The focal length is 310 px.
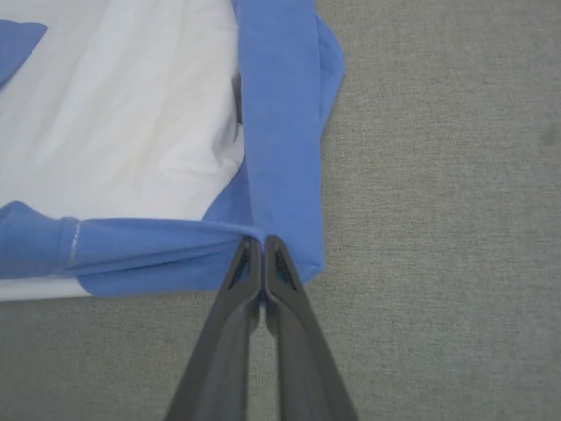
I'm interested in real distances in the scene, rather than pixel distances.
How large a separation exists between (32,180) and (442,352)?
282 mm

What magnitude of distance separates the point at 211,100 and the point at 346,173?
9.6 centimetres

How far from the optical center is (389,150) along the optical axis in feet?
0.60

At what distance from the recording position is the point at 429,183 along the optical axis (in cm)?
17.4

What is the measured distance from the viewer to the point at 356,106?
0.20 meters

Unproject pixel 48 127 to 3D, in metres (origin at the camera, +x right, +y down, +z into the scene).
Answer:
(-0.185, -0.067, 0.228)

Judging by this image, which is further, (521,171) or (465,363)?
(521,171)

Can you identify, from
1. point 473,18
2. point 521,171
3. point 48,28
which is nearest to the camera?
point 521,171

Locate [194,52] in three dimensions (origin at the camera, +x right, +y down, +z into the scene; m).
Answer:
(-0.064, -0.118, 0.225)

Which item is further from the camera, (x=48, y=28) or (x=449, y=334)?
(x=48, y=28)

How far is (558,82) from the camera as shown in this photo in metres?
0.19

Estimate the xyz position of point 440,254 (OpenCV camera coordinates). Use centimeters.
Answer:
(8.0, 2.2, 16.2)

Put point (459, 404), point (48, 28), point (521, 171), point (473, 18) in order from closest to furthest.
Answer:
point (459, 404), point (521, 171), point (473, 18), point (48, 28)

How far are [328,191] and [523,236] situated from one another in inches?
3.83

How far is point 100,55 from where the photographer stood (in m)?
0.25

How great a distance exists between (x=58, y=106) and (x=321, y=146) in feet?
0.71

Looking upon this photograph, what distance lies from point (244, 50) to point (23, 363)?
246mm

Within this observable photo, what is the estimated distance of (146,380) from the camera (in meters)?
0.17

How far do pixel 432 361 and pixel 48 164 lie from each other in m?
0.27

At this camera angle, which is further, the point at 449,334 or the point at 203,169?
the point at 203,169

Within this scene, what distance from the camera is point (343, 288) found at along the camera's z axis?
16.3 cm

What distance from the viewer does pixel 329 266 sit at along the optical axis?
0.549ft

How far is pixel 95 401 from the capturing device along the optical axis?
16.6cm
